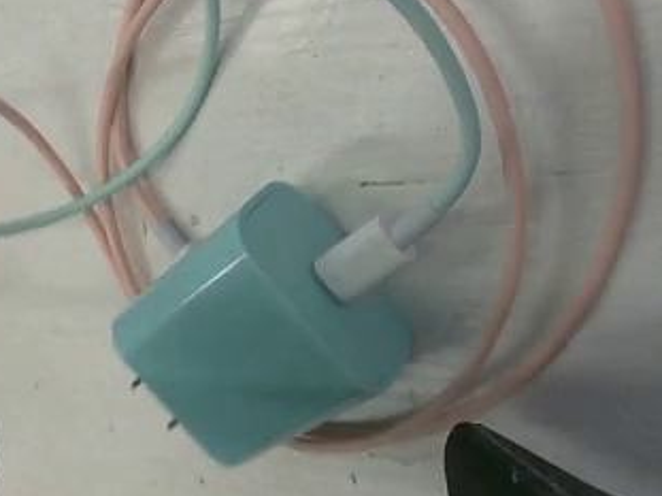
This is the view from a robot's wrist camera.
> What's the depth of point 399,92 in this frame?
15.9cm
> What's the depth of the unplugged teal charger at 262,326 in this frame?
14.8cm
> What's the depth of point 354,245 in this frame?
14.9cm
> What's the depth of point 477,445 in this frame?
13.4cm
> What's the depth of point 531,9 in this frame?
14.5cm
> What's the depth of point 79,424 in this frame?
22.9cm
